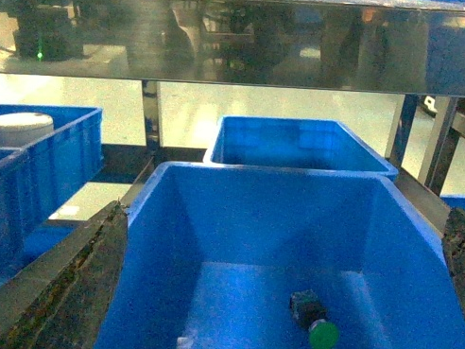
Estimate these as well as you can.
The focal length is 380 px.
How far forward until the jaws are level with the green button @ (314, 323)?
20.5 centimeters
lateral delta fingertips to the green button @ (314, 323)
right 6.8 centimeters
